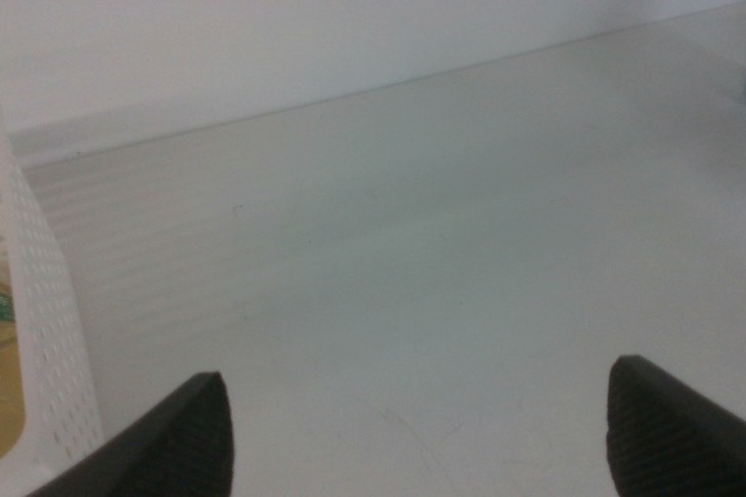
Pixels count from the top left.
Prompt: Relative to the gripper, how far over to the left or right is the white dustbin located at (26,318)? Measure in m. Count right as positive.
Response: -0.182

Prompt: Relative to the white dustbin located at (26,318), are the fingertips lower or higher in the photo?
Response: lower

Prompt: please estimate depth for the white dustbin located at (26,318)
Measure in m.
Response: 0.295

